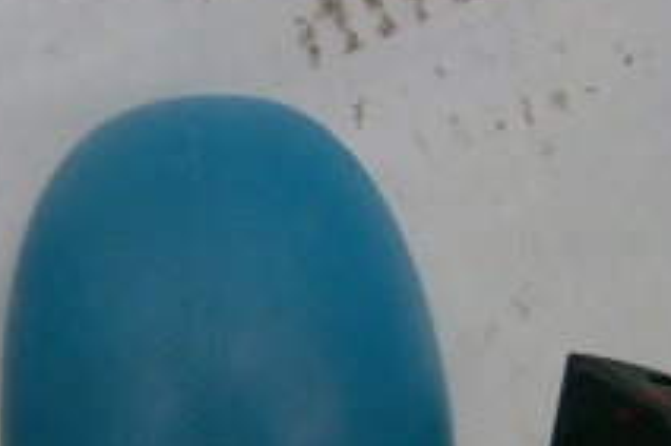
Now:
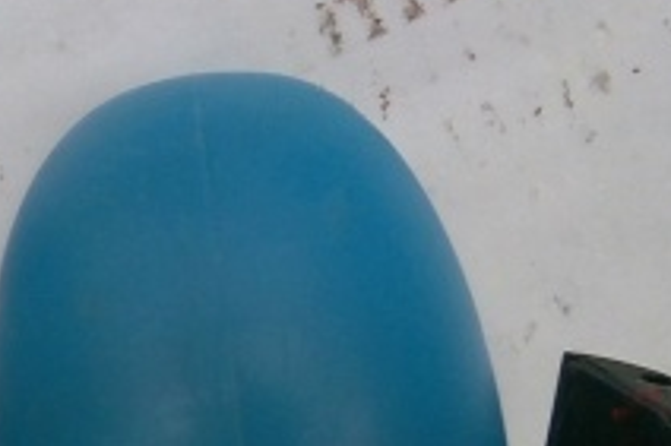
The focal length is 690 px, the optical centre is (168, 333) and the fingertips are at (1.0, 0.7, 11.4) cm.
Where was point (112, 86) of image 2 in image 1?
[104, 95]
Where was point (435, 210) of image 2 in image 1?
[398, 225]
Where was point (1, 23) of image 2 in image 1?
out of view
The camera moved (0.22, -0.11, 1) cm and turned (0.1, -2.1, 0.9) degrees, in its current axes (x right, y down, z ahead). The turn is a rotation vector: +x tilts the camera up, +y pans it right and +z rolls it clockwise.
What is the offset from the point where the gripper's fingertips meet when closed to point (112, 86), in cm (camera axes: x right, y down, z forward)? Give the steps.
In image 1: (104, 95)
Lens distortion: small, but the point shifts too little to triangulate reliably
Depth by eye ≈ 20.4 cm
Right of the camera = (x - centre x) * depth / focal length = (112 - 168) * 20.4 / 690 = -1.7 cm
Down from the camera = (y - centre y) * depth / focal length = (86 - 333) * 20.4 / 690 = -7.3 cm
From the fingertips = (right, down, depth) - fingertips = (-1.7, -7.3, 20.4) - (1.0, 0.7, 11.4) = (-2.7, -8.0, 9.0) cm
Between the fingers? no
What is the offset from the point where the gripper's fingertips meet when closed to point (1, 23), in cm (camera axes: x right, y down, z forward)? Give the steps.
In image 1: out of view, so can't triangulate
Depth by eye ≈ 19.9 cm
Right of the camera = (x - centre x) * depth / focal length = (1 - 168) * 19.9 / 690 = -4.8 cm
Down from the camera = (y - centre y) * depth / focal length = (23 - 333) * 19.9 / 690 = -8.9 cm
From the fingertips = (right, down, depth) - fingertips = (-4.8, -8.9, 19.9) - (1.0, 0.7, 11.4) = (-5.8, -9.6, 8.5) cm
Between the fingers? no
